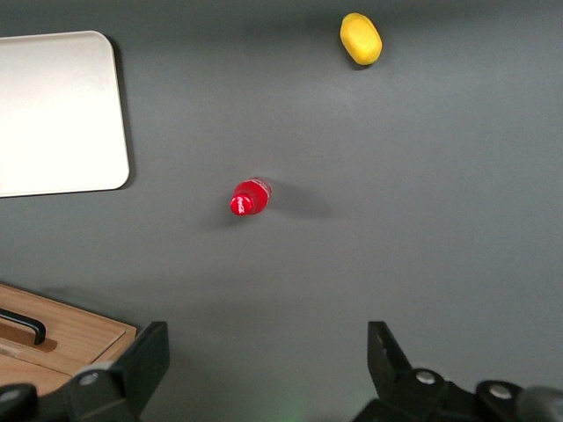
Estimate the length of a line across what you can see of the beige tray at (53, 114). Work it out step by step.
Physical span ~ 27.4 cm
Opposite edges: (53, 34), (65, 192)
Span in pixels = sqrt((65 - 53)**2 + (192 - 34)**2) = 158 px
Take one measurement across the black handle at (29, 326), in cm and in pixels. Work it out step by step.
Physical span ~ 7.4 cm
Opposite edges: (8, 310), (44, 338)
Span in pixels = sqrt((44 - 8)**2 + (338 - 310)**2) = 46 px
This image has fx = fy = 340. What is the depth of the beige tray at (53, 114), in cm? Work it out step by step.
Distance = focal length * physical span / span in pixels = 340 * 27.4 / 158 = 59.0 cm
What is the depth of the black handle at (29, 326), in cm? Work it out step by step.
Distance = focal length * physical span / span in pixels = 340 * 7.4 / 46 = 54.7 cm
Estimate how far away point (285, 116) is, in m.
0.592
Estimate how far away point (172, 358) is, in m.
0.668
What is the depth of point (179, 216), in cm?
62.4
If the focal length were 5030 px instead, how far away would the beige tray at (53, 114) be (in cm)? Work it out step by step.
Distance = focal length * physical span / span in pixels = 5030 * 27.4 / 158 = 872.3 cm
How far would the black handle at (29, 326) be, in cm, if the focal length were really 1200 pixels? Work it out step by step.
Distance = focal length * physical span / span in pixels = 1200 * 7.4 / 46 = 193.0 cm
